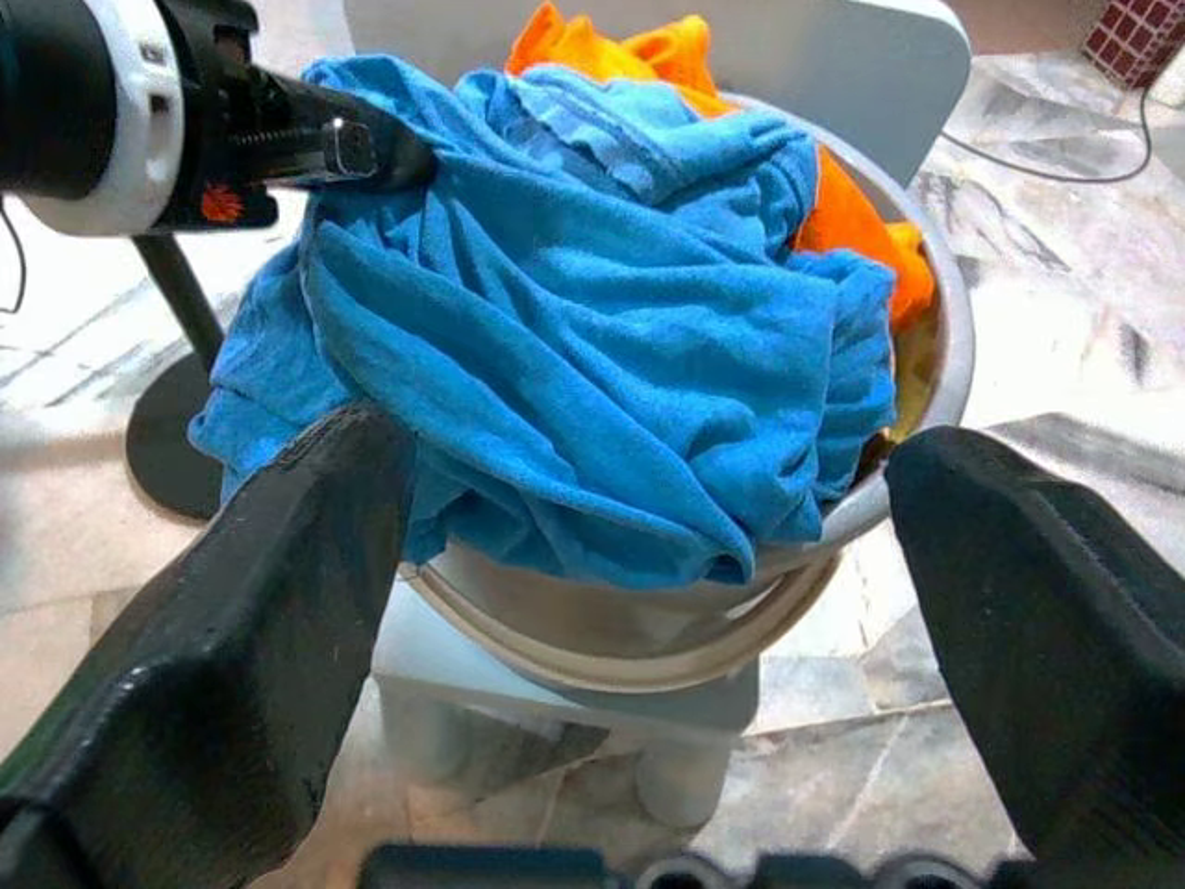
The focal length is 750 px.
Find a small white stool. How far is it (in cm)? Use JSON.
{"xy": [434, 675], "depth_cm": 54.2}
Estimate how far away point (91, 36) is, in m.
0.165
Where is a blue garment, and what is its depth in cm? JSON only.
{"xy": [639, 389], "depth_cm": 24.3}
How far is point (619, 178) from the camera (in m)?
0.270
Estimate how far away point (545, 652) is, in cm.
33.8
